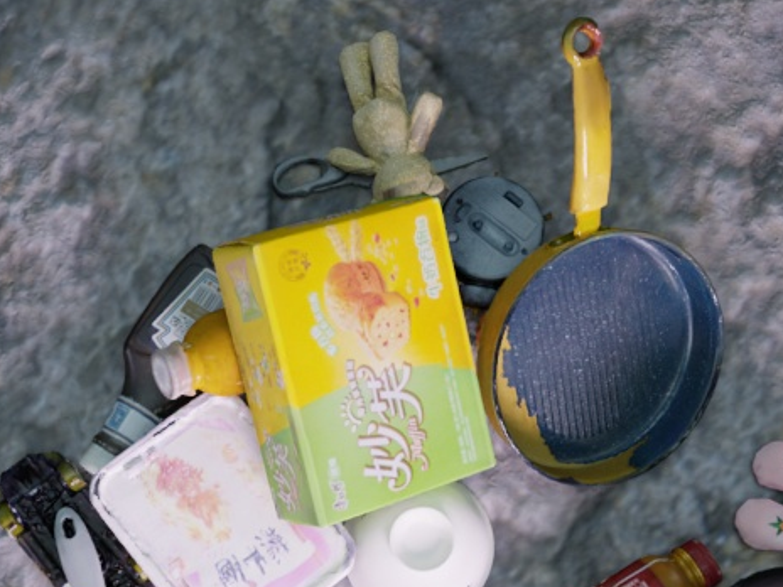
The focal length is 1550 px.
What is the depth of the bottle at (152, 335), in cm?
119.2
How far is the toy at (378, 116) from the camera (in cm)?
121.7
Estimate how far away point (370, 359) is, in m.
1.08
